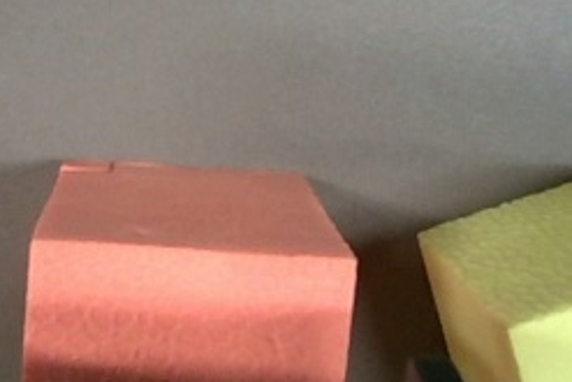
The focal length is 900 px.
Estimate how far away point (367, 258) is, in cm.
22.7
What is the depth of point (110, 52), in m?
0.217
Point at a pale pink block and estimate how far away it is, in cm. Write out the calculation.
Position in the image: (188, 290)
Opposite edges: (24, 349), (343, 370)
Apparent size = √((343 - 24)² + (370 - 349)²) = 320 px
Actual size ≈ 5.8 cm
Depth = focal length · actual size / apparent size = 900 · 5.8 / 320 = 16.3 cm
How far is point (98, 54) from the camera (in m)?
0.217
